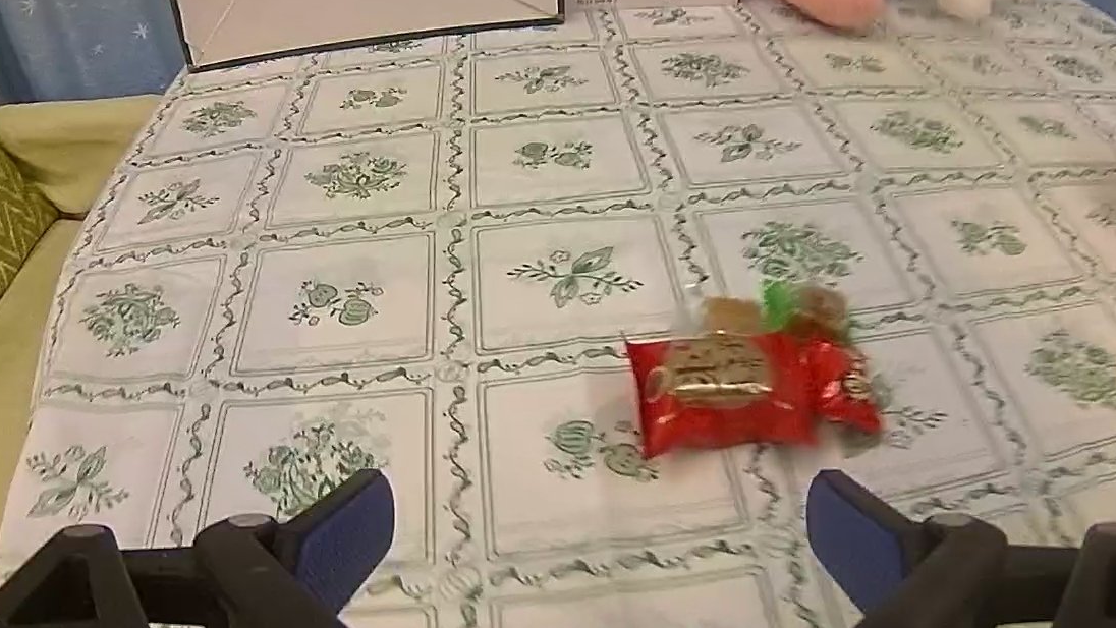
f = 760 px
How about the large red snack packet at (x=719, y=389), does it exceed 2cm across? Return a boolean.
true

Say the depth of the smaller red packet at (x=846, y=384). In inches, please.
9.9in.

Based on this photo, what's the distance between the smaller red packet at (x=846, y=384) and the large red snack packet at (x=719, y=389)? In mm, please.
Best guess: 48mm.

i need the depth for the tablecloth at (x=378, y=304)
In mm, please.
310mm or so.

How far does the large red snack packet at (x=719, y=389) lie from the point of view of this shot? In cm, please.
About 24.2cm from the camera.

